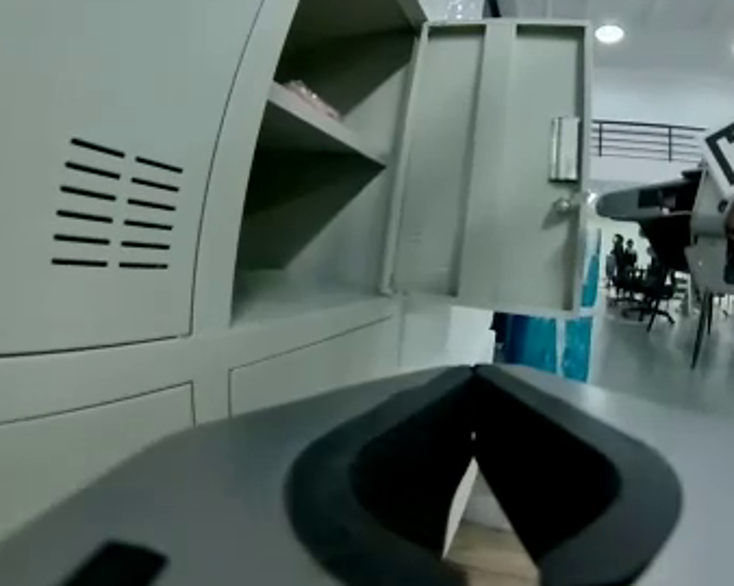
Input: Does point (639, 53) appear deeper in the image than point (398, 287)?
Output: yes
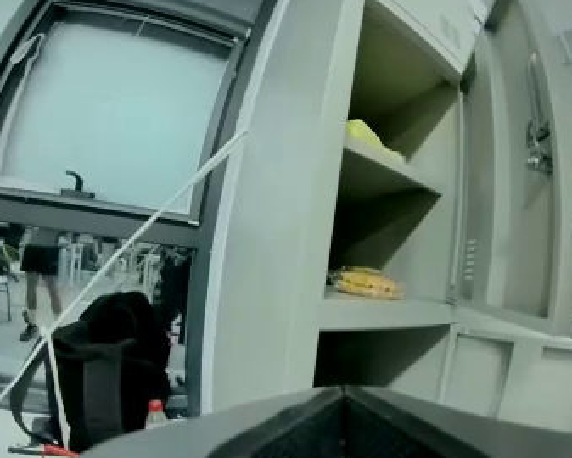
Input: Does point (123, 195) appear deeper in the image than point (469, 228)?
Output: yes
